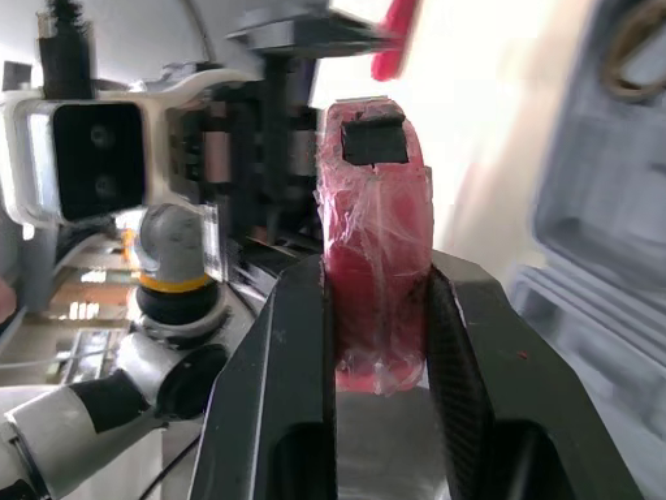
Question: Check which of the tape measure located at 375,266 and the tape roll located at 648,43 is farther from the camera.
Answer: the tape roll

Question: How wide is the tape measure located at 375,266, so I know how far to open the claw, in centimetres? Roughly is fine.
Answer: 2 cm

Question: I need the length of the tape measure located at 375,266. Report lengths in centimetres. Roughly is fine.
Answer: 6 cm

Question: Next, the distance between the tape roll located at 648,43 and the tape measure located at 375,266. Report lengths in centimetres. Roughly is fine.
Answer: 18 cm

